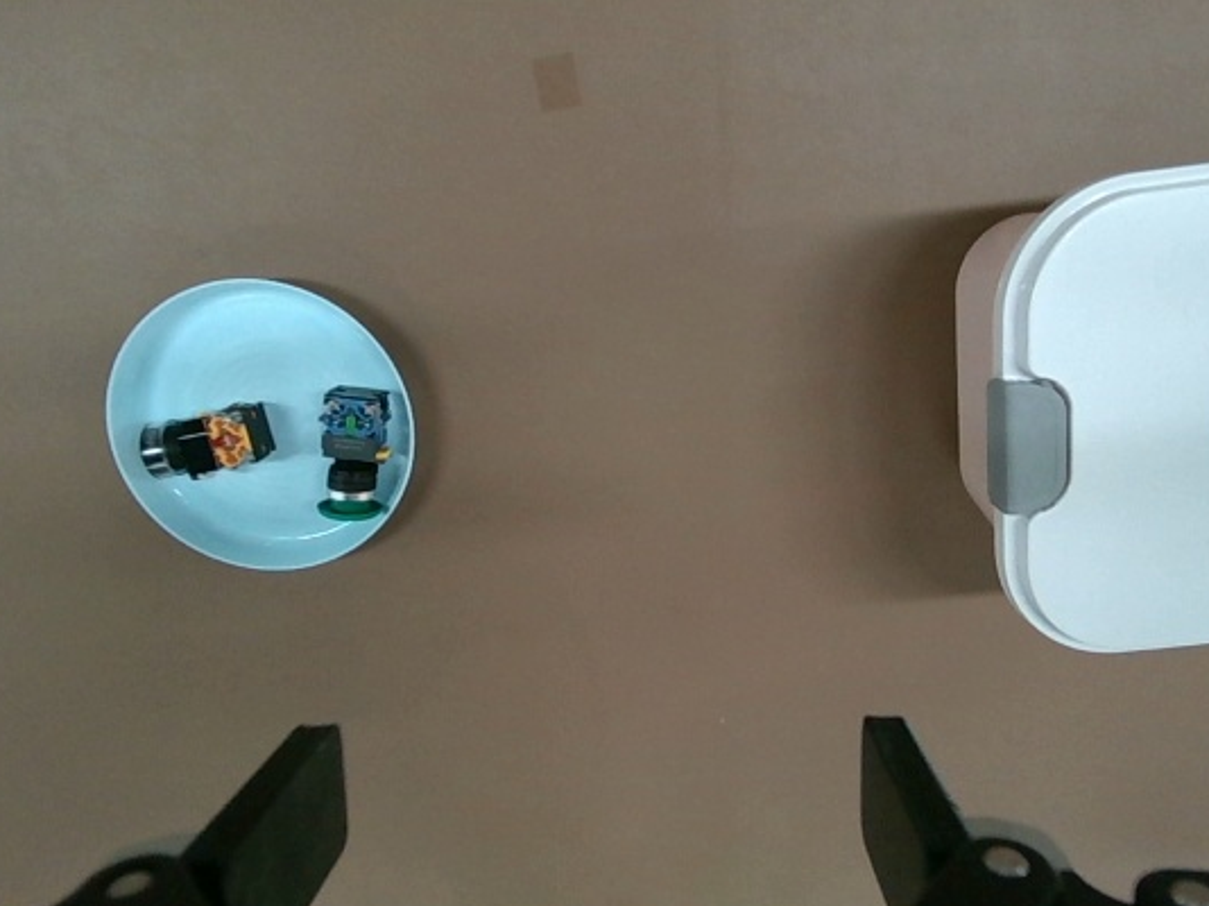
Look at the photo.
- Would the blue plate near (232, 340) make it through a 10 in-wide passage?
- Yes.
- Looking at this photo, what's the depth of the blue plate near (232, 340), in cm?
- 53.5 cm.
